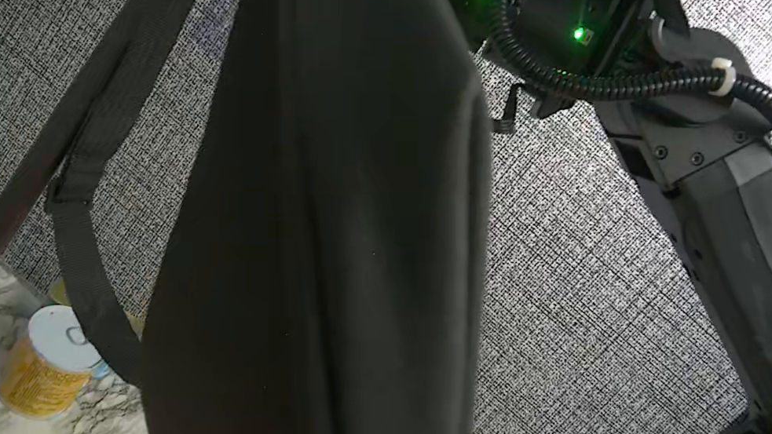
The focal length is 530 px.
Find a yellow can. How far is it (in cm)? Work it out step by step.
Pixel: (53, 361)
Edge pixels: (20, 336), (75, 399)
Size in the image = √((75 - 20)² + (399 - 336)²) = 84 px
Actual size ≈ 7.1 cm
Distance from the camera = focal length × actual size / size in the image = 530 × 7.1 / 84 = 44.8 cm
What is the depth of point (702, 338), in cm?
60.0
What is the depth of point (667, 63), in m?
0.246
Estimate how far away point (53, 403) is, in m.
0.474
